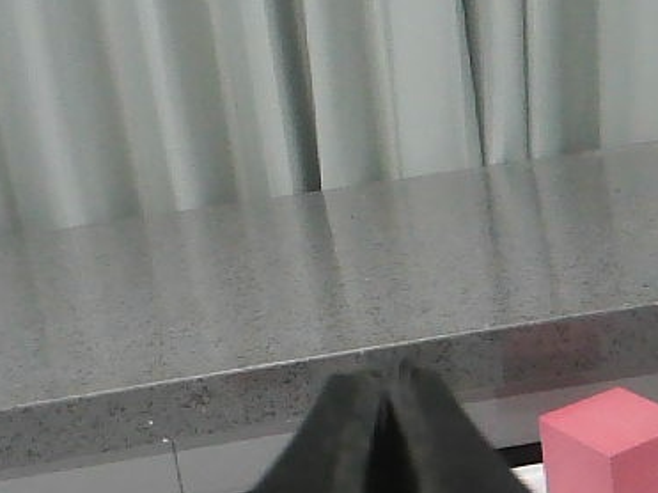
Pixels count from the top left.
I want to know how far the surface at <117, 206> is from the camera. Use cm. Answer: 118.7cm
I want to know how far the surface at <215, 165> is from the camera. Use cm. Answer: 118.5cm
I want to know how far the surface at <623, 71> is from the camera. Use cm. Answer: 119.0cm
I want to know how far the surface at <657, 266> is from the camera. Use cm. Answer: 60.8cm
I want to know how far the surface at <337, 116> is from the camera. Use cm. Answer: 115.9cm
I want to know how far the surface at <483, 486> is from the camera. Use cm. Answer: 8.5cm
